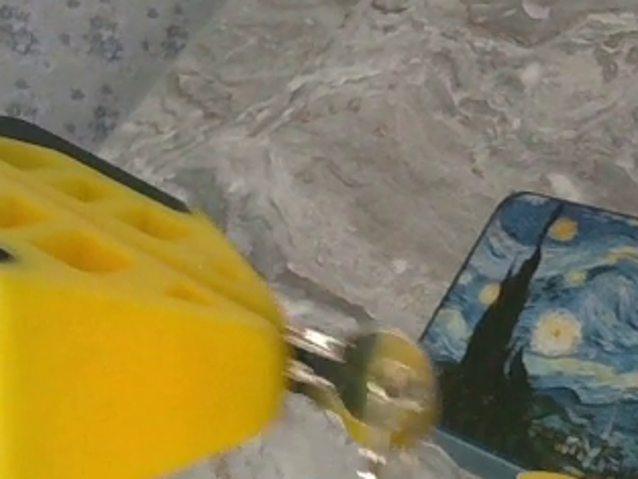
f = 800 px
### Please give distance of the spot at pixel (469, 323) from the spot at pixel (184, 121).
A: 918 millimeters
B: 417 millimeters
B

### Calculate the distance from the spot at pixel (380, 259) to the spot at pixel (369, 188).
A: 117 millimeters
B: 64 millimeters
B

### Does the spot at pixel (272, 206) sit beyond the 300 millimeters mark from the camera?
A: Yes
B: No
A

